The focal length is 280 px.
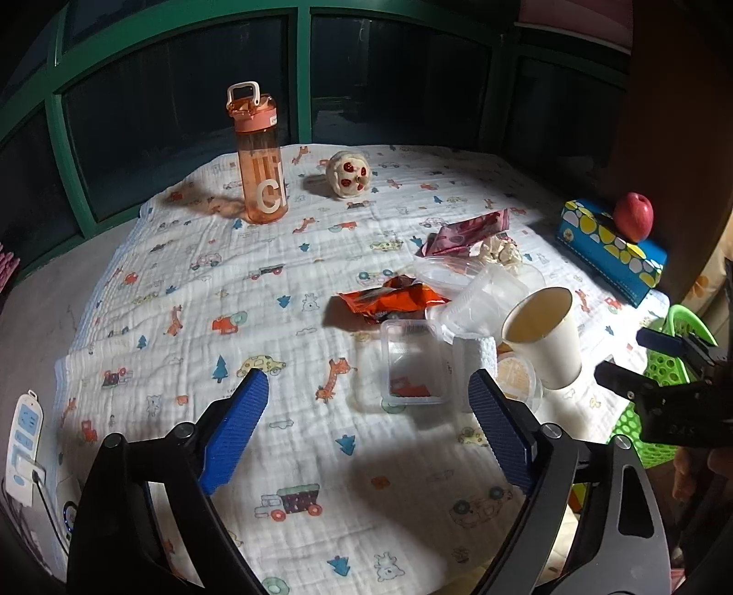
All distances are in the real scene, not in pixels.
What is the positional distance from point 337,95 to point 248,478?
0.72 metres

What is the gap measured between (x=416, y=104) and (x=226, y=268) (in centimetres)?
64.9

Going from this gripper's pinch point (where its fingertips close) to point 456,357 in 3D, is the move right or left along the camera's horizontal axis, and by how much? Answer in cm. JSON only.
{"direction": "right", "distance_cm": 7.4}

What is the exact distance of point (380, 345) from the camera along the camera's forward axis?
28.5cm

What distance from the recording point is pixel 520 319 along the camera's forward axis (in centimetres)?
24.2

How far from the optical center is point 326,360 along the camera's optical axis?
269 millimetres

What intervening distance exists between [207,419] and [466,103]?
939 millimetres

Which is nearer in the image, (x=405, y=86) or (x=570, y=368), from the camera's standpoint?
(x=570, y=368)

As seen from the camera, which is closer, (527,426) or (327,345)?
(527,426)

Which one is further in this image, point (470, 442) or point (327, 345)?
point (327, 345)

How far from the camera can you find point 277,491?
176 mm

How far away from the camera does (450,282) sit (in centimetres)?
34.7

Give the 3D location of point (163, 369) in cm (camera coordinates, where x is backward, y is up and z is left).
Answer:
(-24.3, -8.0, 22.6)

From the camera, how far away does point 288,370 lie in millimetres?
259

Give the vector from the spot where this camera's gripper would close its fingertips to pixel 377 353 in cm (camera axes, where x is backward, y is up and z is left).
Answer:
(-14.7, -2.2, -0.9)

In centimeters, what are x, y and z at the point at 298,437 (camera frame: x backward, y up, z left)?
(-21.2, -11.9, 6.0)

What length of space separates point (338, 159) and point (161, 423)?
47.7cm

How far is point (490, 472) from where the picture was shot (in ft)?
0.61

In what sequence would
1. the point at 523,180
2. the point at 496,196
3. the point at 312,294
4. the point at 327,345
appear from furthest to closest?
1. the point at 523,180
2. the point at 496,196
3. the point at 312,294
4. the point at 327,345

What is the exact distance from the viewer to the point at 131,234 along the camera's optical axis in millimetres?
425

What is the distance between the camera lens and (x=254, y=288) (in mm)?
334

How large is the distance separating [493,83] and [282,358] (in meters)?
0.95

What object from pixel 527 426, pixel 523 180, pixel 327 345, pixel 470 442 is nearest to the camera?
pixel 527 426

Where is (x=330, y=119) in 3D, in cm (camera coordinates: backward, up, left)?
(-58.7, 43.0, 9.2)

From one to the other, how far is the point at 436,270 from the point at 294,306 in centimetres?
18.6

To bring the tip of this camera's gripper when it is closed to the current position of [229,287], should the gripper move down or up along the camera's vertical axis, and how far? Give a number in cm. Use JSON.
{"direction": "up", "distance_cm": 4.6}

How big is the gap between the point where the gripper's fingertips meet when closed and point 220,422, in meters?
0.07
